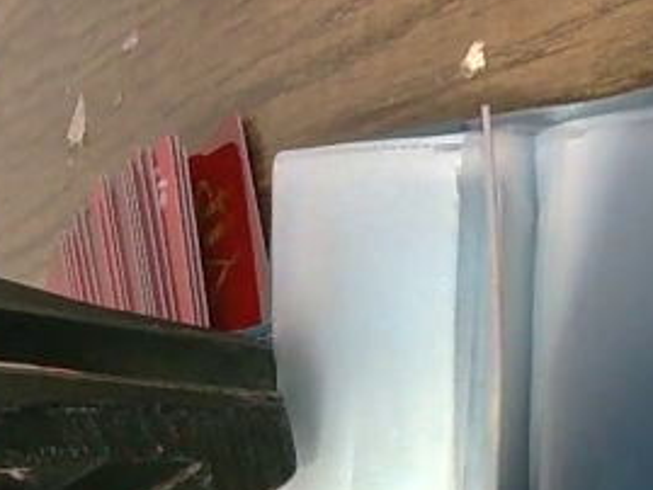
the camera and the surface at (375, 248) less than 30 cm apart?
yep
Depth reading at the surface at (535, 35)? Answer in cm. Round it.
14 cm
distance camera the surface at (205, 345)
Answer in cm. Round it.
17 cm
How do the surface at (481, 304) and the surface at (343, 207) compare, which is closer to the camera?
the surface at (481, 304)
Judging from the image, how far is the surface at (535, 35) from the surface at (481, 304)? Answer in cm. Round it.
4 cm
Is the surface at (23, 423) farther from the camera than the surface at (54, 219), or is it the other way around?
the surface at (54, 219)
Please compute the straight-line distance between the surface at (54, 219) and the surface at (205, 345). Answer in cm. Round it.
16 cm
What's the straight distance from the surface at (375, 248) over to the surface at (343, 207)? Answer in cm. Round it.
1 cm
